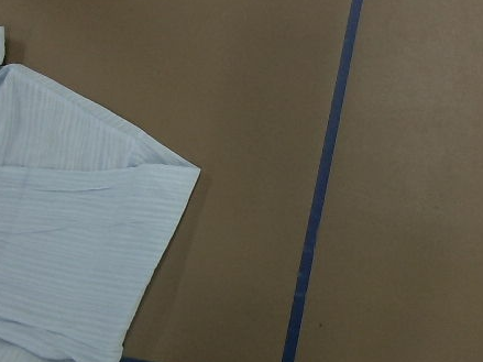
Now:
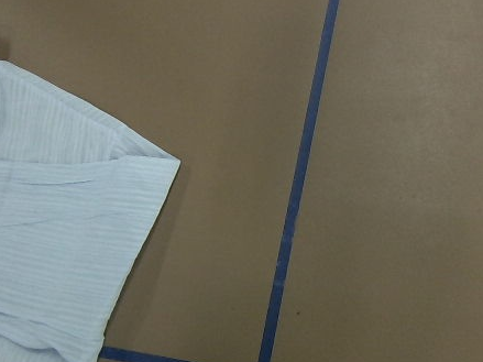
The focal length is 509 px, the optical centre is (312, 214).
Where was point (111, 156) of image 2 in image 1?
[130, 164]
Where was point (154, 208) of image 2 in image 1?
[174, 217]
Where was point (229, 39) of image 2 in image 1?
[249, 45]
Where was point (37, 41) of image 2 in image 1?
[53, 44]
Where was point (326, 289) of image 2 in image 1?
[348, 301]
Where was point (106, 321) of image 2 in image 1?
[125, 332]
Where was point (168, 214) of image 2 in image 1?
[188, 222]
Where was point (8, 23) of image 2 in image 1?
[23, 25]
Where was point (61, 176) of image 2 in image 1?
[78, 183]
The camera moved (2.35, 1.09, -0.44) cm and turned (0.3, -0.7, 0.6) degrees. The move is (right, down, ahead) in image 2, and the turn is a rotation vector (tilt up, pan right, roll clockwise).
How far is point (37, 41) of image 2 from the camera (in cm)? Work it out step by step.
Match in image 1: (53, 44)
Lens distortion: small
Corrected for the turn = (53, 44) rotated by (-0.3, 0.7, -0.6) degrees = (59, 51)
Parallax in x = 59 - 37 = 22 px
Pixels from centre = 59 - 312 = -253 px
Depth = (focal length * move right - pixels from centre * move ahead) / parallax = (509 * 2.35 - (-253) * (-0.44)) / 22 = (1196.15 - 111.32) / 22 = 1084.83 / 22 = 49.3 cm
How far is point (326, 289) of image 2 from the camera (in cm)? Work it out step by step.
Match in image 1: (348, 301)
Lens distortion: small
Corrected for the turn = (348, 301) rotated by (-0.3, 0.7, -0.6) degrees = (355, 303)
Parallax in x = 355 - 326 = 29 px
Pixels from centre = 355 - 312 = 43 px
Depth = (focal length * move right - pixels from centre * move ahead) / parallax = (509 * 2.35 - 43 * (-0.44)) / 29 = (1196.15 - (-18.92)) / 29 = 1215.07 / 29 = 41.9 cm
